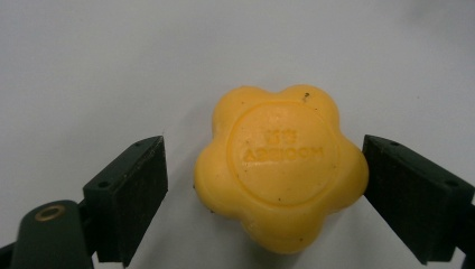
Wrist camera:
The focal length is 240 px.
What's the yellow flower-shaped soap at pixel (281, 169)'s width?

~0.059 metres

